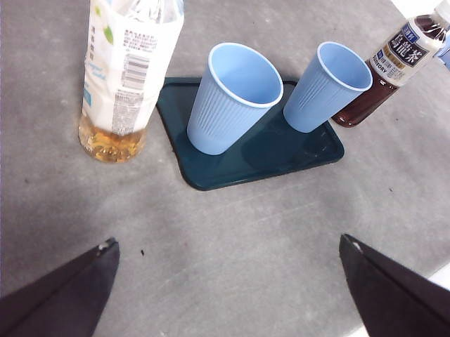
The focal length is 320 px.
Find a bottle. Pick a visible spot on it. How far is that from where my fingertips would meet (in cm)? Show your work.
Where the fingertips would meet: at (232, 245), depth ≈ 12.3 cm
Bottle: at (413, 45), depth ≈ 39.8 cm
Ahead = object depth − fingertip depth = 39.8 − 12.3 = 27.5 cm
Right of the fingertips ≈ 22.7 cm
Down from the fingertips ≈ -18.3 cm
Total distance = √(ahead² + right² + down²) = √(27.5² + 22.7² + (-18.3)²) = 40.1 cm
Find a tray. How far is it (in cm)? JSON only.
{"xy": [272, 149], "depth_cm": 43.8}
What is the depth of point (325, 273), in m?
0.375
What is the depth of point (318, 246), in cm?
39.0
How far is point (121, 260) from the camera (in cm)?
29.1
